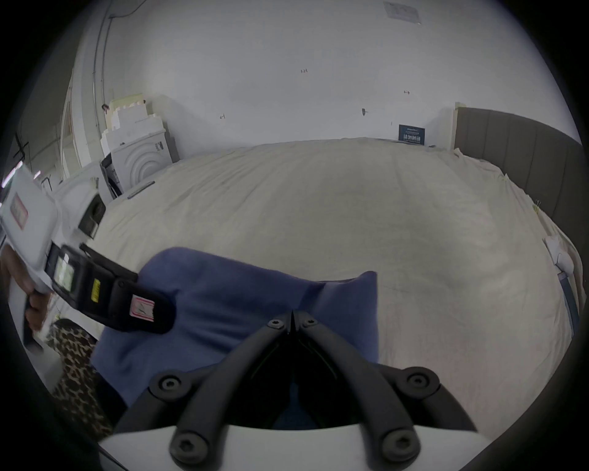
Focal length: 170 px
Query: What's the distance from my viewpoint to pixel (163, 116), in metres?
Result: Around 1.095 m.
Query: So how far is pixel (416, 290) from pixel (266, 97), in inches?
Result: Around 49.5 in.
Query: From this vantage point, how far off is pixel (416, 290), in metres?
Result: Around 0.140 m.
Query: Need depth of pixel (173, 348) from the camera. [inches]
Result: Around 4.5 in.
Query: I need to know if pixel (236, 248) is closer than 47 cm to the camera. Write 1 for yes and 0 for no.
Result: 1
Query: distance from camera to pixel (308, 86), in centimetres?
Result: Around 79.9 cm.
